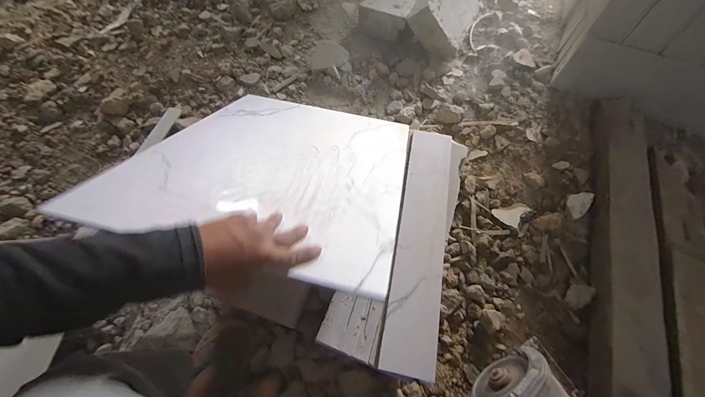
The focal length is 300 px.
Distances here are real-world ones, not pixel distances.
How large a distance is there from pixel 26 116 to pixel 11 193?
31.3cm

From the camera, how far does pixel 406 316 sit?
599 millimetres

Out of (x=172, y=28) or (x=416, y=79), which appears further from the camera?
(x=172, y=28)

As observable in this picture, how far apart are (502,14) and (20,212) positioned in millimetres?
1825

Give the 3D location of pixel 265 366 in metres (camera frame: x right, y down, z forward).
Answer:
(-0.200, 0.384, 0.677)

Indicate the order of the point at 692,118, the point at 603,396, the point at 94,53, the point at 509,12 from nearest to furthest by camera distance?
the point at 603,396
the point at 692,118
the point at 94,53
the point at 509,12

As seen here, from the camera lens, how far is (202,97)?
3.436 ft

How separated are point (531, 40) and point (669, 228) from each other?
0.849 meters

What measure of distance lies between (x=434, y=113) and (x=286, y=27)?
0.707m

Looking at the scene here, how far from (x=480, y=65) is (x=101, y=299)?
4.182 ft

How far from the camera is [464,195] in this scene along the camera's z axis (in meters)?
0.863

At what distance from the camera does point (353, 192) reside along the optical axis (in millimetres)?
541

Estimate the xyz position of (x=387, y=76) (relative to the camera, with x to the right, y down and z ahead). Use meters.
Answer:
(0.129, -0.448, 1.095)

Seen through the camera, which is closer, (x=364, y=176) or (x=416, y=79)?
(x=364, y=176)

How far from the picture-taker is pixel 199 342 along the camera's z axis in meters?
0.670

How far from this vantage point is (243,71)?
109.1 centimetres

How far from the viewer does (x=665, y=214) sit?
2.454 ft

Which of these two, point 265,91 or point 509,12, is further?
point 509,12

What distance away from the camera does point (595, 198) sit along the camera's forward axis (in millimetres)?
823

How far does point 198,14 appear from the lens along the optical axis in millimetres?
1247

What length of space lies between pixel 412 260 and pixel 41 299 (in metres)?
0.569

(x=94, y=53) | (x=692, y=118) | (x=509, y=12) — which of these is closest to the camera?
(x=692, y=118)

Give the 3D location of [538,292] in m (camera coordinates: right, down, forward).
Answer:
(0.472, 0.238, 0.754)
